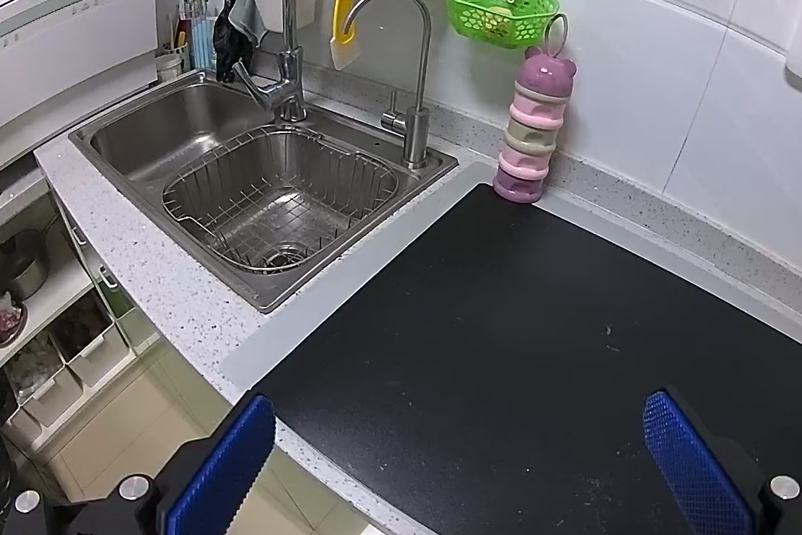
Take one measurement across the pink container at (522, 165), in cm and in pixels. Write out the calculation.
Physical size ≈ 7.3 cm
Opposite edges: (498, 160), (549, 169)
Apparent size = √((549 − 498)² + (169 − 160)²) = 52 px
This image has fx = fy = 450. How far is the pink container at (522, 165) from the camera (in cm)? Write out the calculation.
Depth = focal length × physical size ÷ apparent size = 450 × 7.3 ÷ 52 = 63.2 cm
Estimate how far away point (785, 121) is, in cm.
43.8
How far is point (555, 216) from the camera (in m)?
0.63
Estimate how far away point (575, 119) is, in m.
0.62
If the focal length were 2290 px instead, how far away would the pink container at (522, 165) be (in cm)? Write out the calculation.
Depth = focal length × physical size ÷ apparent size = 2290 × 7.3 ÷ 52 = 321.5 cm
